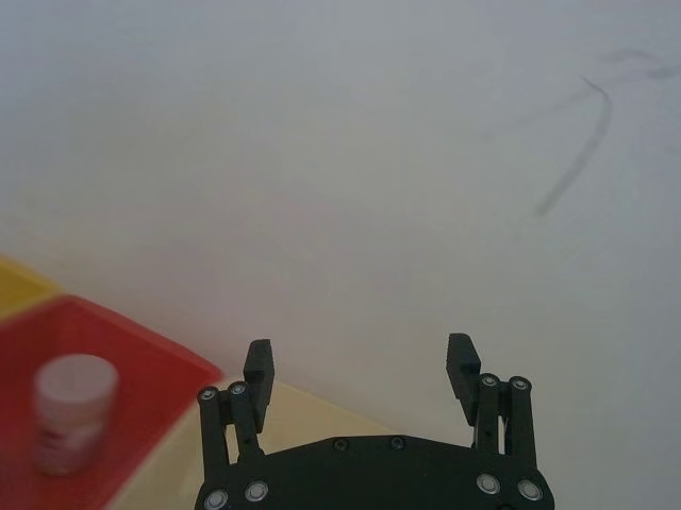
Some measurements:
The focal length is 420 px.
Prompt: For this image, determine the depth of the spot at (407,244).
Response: About 378 millimetres

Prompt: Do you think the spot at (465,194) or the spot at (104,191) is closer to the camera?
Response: The spot at (465,194)

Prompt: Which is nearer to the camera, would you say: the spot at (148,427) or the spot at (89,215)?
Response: The spot at (148,427)

